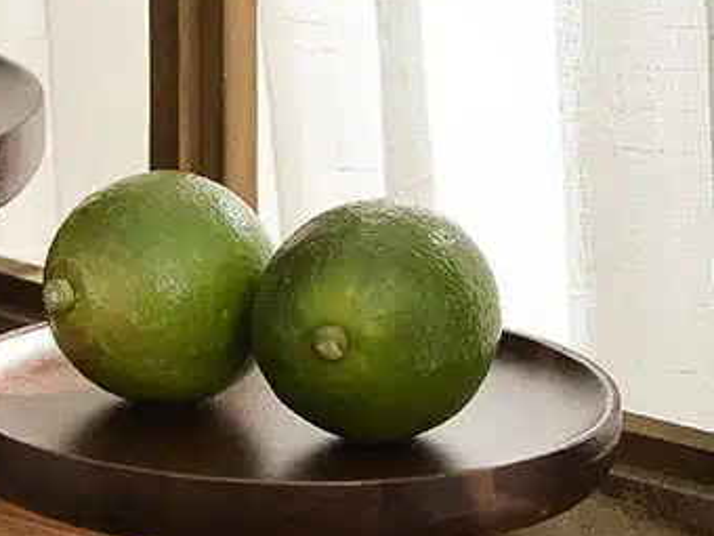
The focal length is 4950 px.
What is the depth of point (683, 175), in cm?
120.4
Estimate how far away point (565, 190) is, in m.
1.229
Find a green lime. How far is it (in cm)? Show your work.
Location: (376, 320)
Edges: (257, 358), (496, 282)
Size in the image = √((496 - 257)² + (358 - 282)²) = 251 px
Real size ≈ 5.6 cm
Depth = focal length · real size / size in the image = 4950 · 5.6 / 251 = 110.4 cm
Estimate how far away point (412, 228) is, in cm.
112.1
